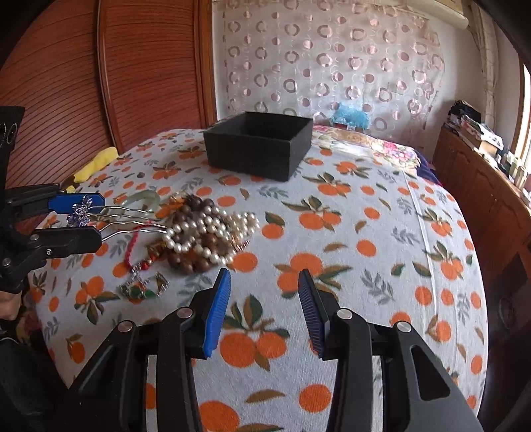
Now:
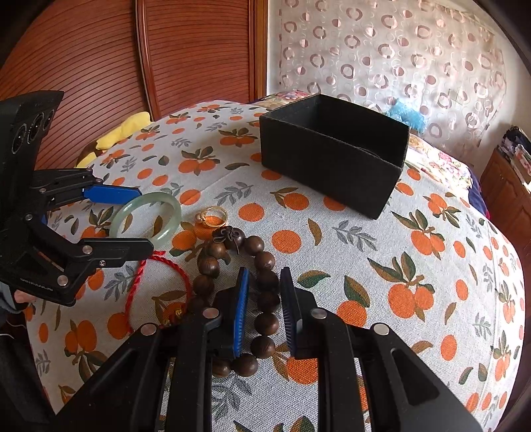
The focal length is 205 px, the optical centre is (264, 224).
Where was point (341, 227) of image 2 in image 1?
[262, 189]
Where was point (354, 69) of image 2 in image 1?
[295, 83]
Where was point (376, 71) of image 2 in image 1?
[317, 80]
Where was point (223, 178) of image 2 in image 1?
[184, 177]
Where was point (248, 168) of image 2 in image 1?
[199, 169]
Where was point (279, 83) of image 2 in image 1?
[228, 107]
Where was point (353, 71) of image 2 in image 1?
[295, 85]
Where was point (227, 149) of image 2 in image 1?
[185, 161]
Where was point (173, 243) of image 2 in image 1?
[156, 216]
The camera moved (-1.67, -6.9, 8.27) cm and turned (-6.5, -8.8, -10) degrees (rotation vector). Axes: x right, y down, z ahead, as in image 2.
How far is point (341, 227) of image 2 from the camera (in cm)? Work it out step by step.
Same point in image 1: (262, 189)
Lens distortion: small
Corrected for the turn = (262, 189) rotated by (6.5, 8.8, 10) degrees = (302, 167)
Shift in y = 167 - 227 = -60 px
Pixels from centre = 167 - 224 = -57 px
Depth = (focal length * move down - pixels from centre * move ahead) / shift = (205 * (-6.9) - (-57) * 8.27) / (-60) = (-1414.5 - (-471.39)) / (-60) = -943.11 / (-60) = 15.7 cm
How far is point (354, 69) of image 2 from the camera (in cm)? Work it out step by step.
Same point in image 1: (295, 83)
Lens distortion: too large to triangulate
Estimated depth ~ 133.5 cm
